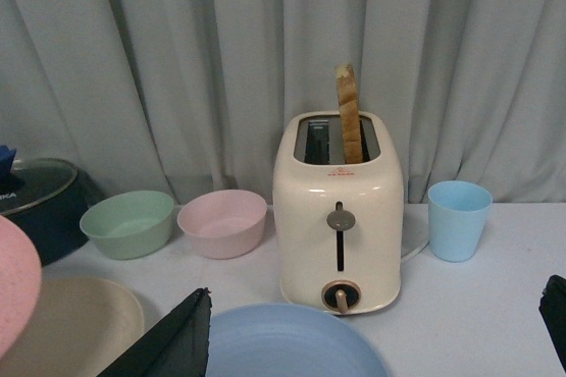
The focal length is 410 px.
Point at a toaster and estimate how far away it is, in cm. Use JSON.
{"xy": [339, 210], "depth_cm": 36.0}
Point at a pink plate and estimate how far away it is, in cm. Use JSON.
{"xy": [18, 256], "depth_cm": 35.7}
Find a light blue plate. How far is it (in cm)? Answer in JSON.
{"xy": [293, 373], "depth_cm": 37.7}
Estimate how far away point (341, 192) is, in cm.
36.6
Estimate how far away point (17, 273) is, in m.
0.347
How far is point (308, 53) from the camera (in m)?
0.514
